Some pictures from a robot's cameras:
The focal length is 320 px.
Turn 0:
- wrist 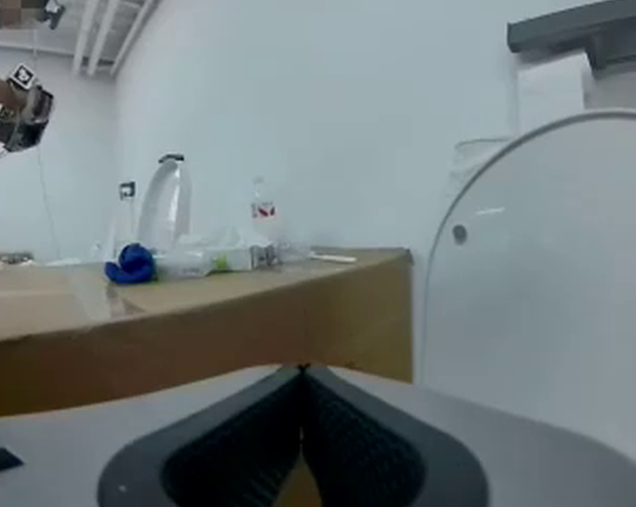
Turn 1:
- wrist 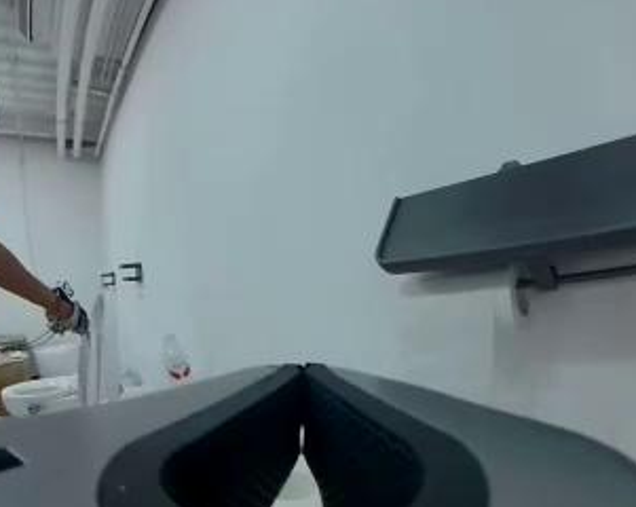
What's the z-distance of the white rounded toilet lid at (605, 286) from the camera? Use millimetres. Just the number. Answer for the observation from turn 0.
239
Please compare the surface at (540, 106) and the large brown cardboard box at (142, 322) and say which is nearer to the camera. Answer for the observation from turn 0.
large brown cardboard box at (142, 322)
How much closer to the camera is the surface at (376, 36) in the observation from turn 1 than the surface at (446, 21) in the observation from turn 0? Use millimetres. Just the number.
146
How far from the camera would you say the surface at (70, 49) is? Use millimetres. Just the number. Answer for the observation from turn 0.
2181
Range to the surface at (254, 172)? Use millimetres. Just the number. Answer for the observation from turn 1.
654
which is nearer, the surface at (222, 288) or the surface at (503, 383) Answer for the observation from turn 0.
surface at (503, 383)
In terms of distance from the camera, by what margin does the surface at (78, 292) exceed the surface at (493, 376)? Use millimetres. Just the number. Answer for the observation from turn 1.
2644
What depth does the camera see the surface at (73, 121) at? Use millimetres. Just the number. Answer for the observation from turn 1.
2446
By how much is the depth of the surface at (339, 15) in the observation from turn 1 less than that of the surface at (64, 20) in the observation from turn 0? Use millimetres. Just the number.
1288
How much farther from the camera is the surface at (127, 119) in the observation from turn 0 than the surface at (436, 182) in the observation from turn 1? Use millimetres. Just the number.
1682
